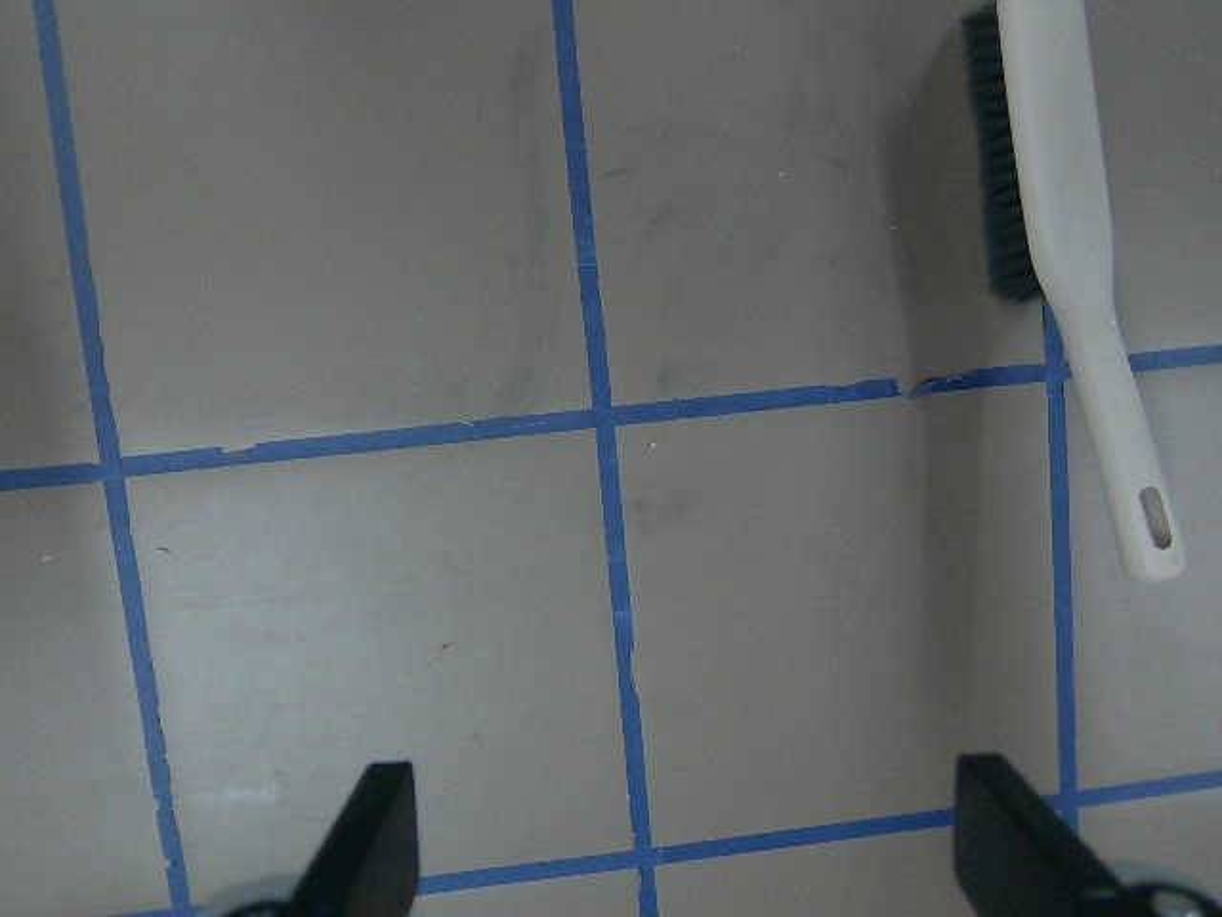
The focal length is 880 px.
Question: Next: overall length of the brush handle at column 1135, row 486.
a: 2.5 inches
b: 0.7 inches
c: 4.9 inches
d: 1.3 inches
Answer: c

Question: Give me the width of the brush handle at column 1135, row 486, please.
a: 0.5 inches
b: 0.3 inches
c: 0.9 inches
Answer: c

